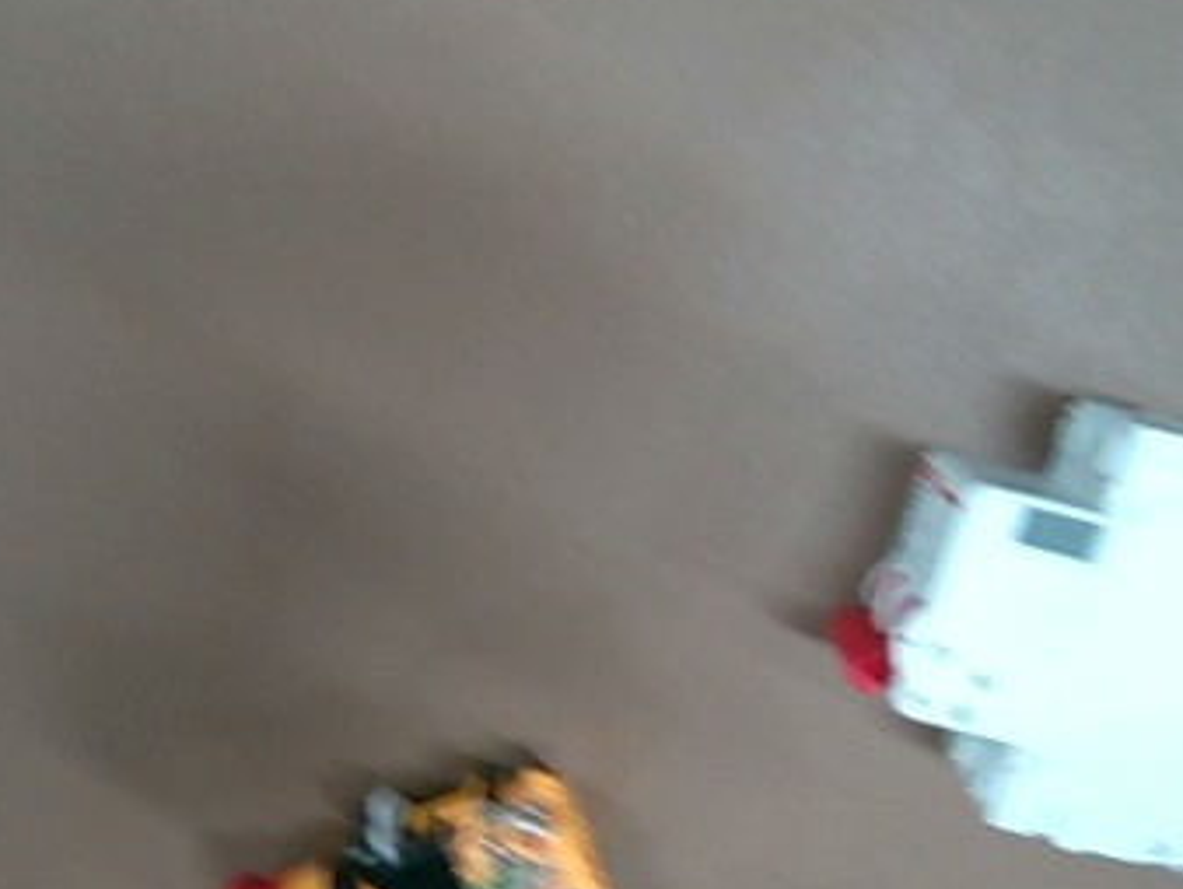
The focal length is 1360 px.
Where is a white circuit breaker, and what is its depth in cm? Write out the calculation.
Pixel: (1128, 624)
Endpoints: (1008, 827), (1179, 428)
Size in the image = sqrt((1179 - 1008)^2 + (827 - 428)^2) = 434 px
Real size: about 7.6 cm
Depth = focal length * real size / size in the image = 1360 * 7.6 / 434 = 23.8 cm
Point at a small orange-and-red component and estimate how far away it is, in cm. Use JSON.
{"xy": [477, 866], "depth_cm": 27.2}
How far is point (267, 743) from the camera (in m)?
0.300
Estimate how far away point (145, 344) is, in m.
0.281
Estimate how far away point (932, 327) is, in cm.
25.9
